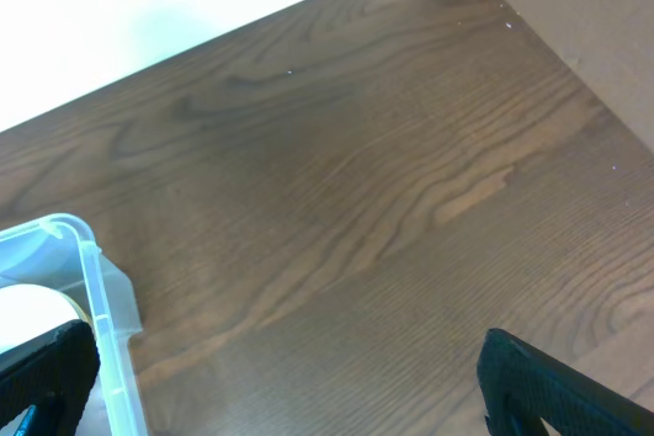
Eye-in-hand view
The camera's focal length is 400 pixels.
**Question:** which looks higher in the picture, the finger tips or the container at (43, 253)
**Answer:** the container at (43, 253)

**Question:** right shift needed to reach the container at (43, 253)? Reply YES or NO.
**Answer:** NO

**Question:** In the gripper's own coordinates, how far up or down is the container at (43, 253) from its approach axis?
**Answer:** down 0.090 metres

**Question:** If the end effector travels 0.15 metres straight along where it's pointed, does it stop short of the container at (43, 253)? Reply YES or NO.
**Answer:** YES

